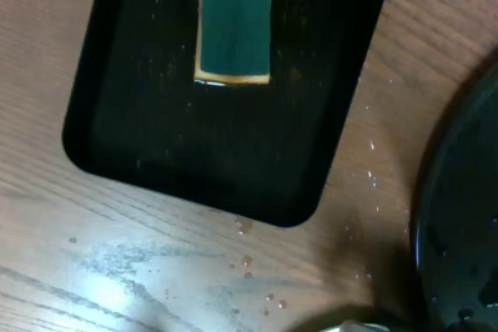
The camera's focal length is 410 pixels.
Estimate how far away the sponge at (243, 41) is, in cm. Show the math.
True size ≈ 5.1 cm
Edges: (197, 41), (270, 41)
Size in the image = 270 − 197 = 73 px
Distance = focal length × true size ÷ size in the image = 410 × 5.1 ÷ 73 = 28.6 cm
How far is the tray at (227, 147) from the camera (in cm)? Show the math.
True size ≈ 20.4 cm
Edges: (83, 44), (344, 117)
Size in the image = √((344 − 83)² + (117 − 44)²) = 271 px
Distance = focal length × true size ÷ size in the image = 410 × 20.4 ÷ 271 = 30.9 cm
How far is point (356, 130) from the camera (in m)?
0.33
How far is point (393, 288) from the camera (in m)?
0.36
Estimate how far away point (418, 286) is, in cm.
35.6
